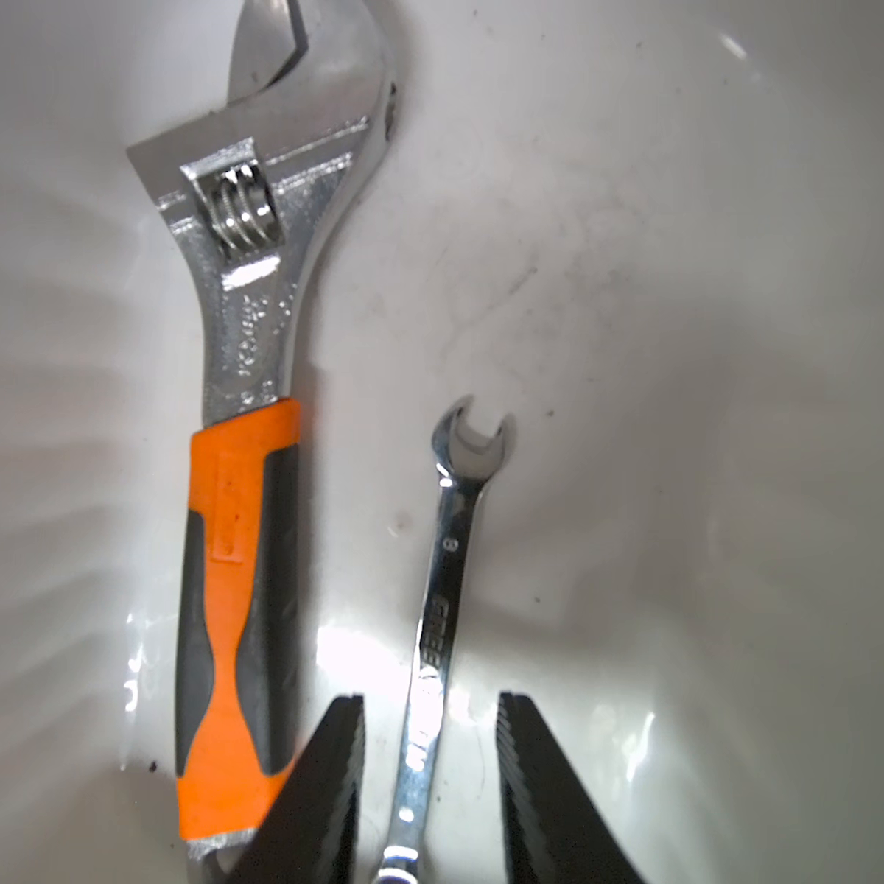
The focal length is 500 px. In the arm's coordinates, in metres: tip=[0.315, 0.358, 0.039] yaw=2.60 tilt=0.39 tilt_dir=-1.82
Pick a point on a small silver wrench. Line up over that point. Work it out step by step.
Small silver wrench: pixel (445, 582)
Where the gripper would land: (437, 660)
Offset right in the image: about 0.002 m
Offset up in the image: about 0.018 m
Image right, in the arm's axes = (cos(yaw), sin(yaw)) = (cos(2.60), sin(2.60)) = (-0.857, 0.516)
Image up, in the arm's axes = (-sin(yaw), cos(yaw)) = (-0.516, -0.857)
Move = offset right * image right + offset up * image up = 0.002 * (-0.857, 0.516) + 0.018 * (-0.516, -0.857) = (-0.011, -0.014) m
Target = tip + move = (0.315, 0.358) + (-0.011, -0.014) = (0.304, 0.344) m
Distance to move = sqrt((-0.011)^2 + (-0.014)^2) = 0.018 m
Lined up before the move (within 0.02 m)? 0.018 < 0.02, so yes
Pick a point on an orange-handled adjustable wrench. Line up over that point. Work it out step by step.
Orange-handled adjustable wrench: pixel (245, 367)
Where the gripper would land: (437, 660)
Offset right in the image: about -0.040 m
Offset up in the image: about 0.063 m
Image right, in the arm's axes = (cos(yaw), sin(yaw)) = (cos(2.60), sin(2.60)) = (-0.857, 0.516)
Image up, in the arm's axes = (-sin(yaw), cos(yaw)) = (-0.516, -0.857)
Move = offset right * image right + offset up * image up = -0.040 * (-0.857, 0.516) + 0.063 * (-0.516, -0.857) = (0.002, -0.075) m
Target = tip + move = (0.315, 0.358) + (0.002, -0.075) = (0.317, 0.283) m
Distance to move = sqrt(0.002^2 + (-0.075)^2) = 0.075 m
Lined up before the move (within 0.02 m)? 0.075 >= 0.02, so no
